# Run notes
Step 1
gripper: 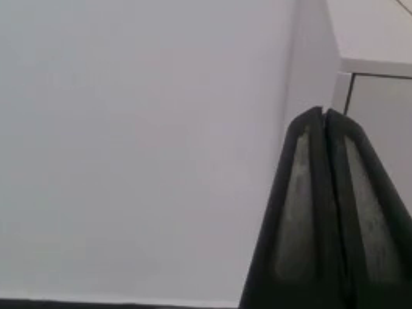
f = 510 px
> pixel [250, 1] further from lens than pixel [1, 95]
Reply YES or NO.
NO
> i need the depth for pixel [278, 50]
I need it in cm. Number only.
66.2
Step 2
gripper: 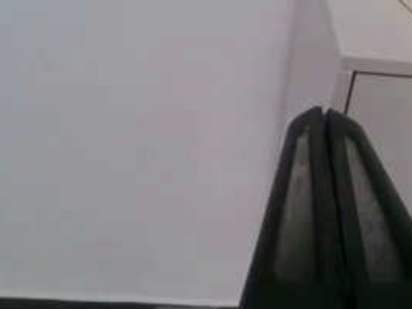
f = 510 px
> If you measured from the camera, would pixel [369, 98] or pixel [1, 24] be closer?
pixel [369, 98]
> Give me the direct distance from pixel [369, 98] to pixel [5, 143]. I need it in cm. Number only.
61.0
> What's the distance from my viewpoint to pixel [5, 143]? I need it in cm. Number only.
79.6
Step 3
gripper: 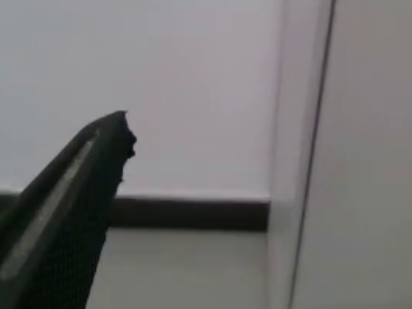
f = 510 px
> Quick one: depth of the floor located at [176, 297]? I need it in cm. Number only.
80.9
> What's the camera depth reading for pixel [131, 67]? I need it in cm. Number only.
74.9
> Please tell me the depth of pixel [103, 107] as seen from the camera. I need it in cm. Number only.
76.1
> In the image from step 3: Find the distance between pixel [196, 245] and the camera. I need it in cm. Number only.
87.8
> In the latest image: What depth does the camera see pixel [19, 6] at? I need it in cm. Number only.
71.2
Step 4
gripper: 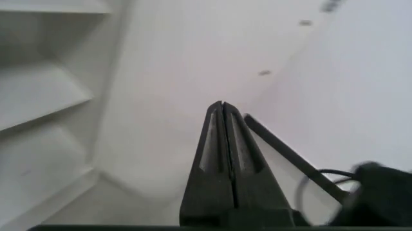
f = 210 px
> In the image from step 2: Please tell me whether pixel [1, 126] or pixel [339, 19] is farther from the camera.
pixel [1, 126]
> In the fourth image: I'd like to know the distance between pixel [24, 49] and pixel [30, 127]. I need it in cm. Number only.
14.1
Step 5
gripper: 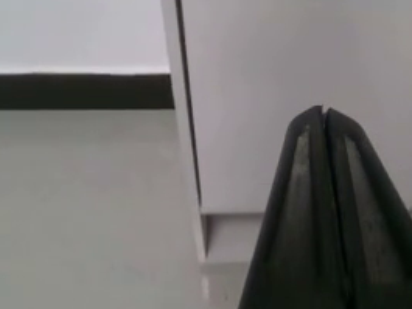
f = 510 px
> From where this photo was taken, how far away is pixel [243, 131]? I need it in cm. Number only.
45.9
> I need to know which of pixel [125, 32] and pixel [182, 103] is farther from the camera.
pixel [125, 32]
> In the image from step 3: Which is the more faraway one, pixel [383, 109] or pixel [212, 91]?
pixel [212, 91]
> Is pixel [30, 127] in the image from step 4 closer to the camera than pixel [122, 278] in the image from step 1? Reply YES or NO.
YES
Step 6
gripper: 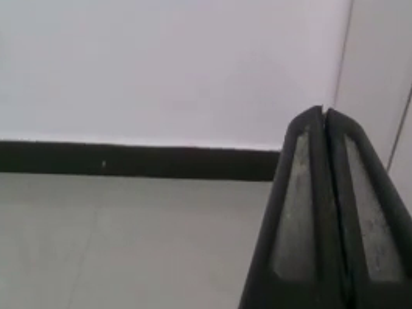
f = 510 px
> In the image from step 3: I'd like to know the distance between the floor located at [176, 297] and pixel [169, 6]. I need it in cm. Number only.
43.7
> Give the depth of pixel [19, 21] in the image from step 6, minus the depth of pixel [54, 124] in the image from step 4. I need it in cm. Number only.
40.1
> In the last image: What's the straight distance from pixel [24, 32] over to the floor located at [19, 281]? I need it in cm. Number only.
38.5
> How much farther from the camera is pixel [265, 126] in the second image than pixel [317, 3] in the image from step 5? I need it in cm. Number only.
38.8
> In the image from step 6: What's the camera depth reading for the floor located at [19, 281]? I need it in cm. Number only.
83.8
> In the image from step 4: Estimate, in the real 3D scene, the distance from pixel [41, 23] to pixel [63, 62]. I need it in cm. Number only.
7.6
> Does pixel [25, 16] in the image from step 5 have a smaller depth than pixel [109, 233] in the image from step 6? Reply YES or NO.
YES
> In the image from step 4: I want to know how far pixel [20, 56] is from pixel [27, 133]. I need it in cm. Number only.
13.8
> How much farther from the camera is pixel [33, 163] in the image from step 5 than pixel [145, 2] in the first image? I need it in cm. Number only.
14.4
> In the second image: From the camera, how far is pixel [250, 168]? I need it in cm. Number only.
78.8
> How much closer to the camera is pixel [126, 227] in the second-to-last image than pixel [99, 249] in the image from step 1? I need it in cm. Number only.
19.6
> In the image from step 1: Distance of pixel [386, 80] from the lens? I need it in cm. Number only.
33.1
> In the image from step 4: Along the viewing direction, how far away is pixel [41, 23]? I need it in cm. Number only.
28.9
